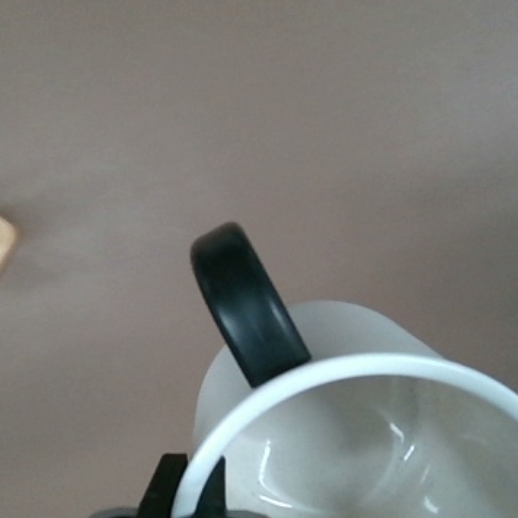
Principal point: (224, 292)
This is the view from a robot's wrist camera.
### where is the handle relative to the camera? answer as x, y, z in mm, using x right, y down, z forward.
[4, 2, 124]

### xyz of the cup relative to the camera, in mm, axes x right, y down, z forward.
[61, 67, 202]

